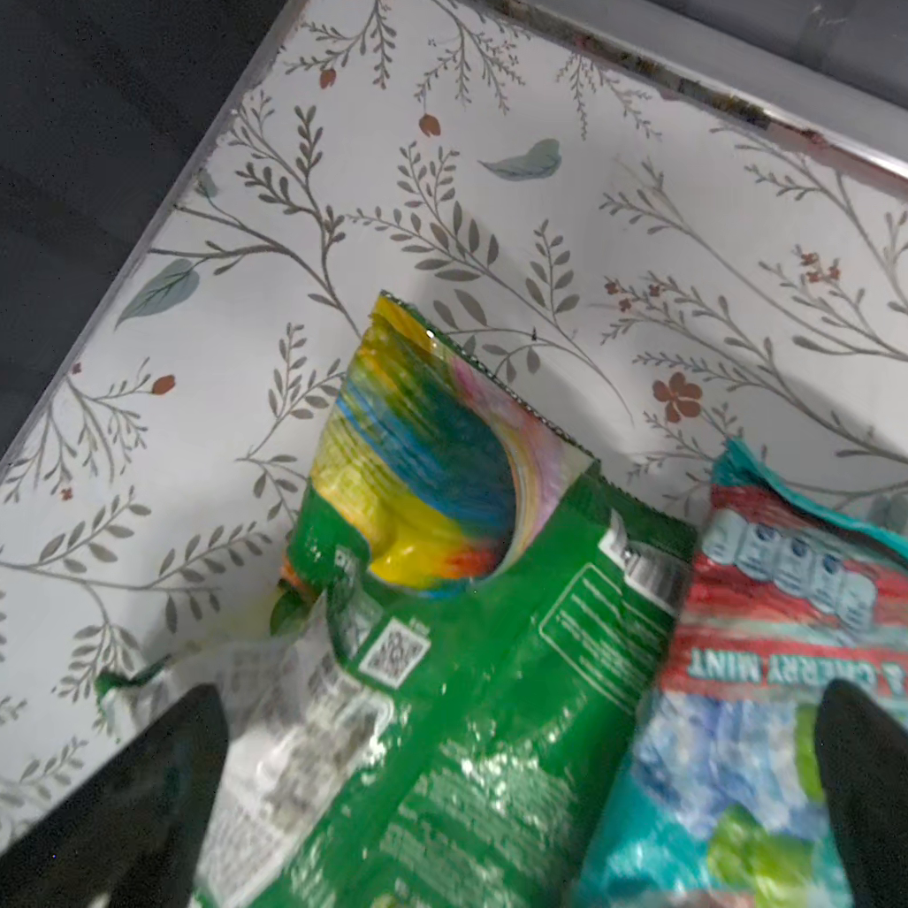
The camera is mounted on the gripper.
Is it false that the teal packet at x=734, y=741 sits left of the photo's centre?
yes
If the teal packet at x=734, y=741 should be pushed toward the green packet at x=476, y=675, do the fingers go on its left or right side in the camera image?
right
